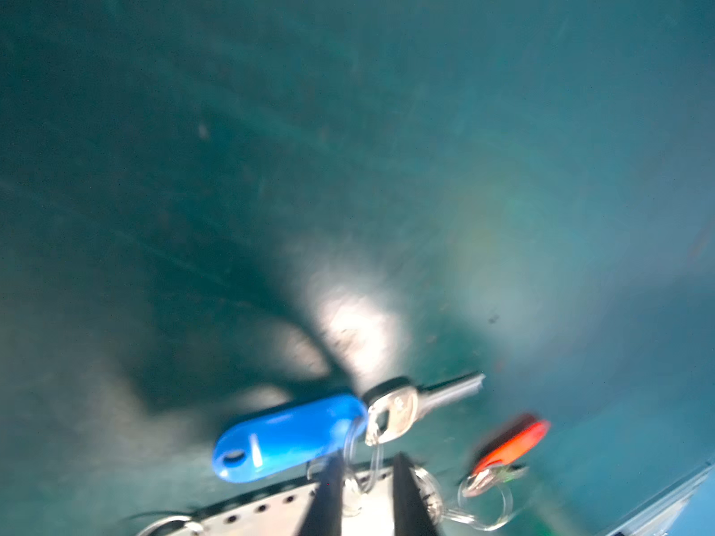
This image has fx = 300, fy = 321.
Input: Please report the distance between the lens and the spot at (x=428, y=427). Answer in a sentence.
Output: The spot at (x=428, y=427) sits 12.0 cm from the camera.
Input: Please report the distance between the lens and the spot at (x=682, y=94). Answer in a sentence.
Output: The spot at (x=682, y=94) sits 11.1 cm from the camera.
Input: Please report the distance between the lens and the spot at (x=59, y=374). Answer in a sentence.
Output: The spot at (x=59, y=374) sits 6.5 cm from the camera.
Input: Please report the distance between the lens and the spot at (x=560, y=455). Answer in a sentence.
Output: The spot at (x=560, y=455) sits 18.3 cm from the camera.
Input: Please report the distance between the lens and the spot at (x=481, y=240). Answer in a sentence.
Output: The spot at (x=481, y=240) sits 9.8 cm from the camera.
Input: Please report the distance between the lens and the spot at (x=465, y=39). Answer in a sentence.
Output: The spot at (x=465, y=39) sits 7.6 cm from the camera.
